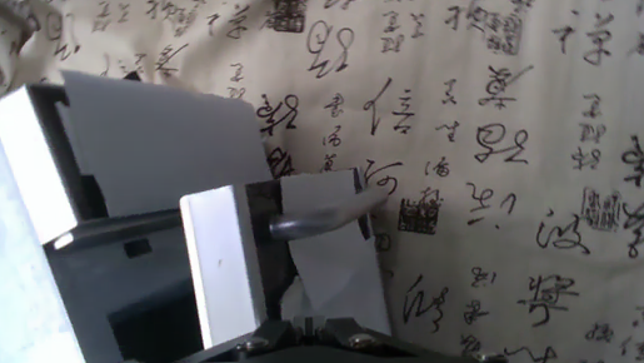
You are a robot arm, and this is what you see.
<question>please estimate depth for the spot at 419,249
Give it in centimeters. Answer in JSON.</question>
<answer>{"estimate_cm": 48.8}</answer>
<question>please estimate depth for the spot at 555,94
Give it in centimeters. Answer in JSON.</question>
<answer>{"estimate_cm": 44.9}</answer>
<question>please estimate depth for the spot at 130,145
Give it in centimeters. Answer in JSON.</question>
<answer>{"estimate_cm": 32.0}</answer>
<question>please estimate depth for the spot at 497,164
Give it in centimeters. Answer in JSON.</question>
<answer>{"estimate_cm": 46.5}</answer>
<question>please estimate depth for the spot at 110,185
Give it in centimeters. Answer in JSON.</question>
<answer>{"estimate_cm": 29.7}</answer>
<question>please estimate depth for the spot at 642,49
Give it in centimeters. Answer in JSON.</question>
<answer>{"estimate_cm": 43.0}</answer>
